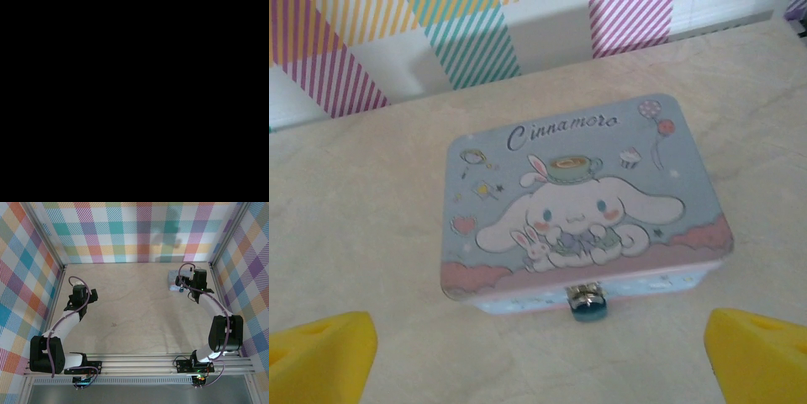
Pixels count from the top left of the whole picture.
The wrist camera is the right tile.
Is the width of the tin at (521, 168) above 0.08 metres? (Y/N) Y
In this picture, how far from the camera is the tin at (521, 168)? 0.234 metres
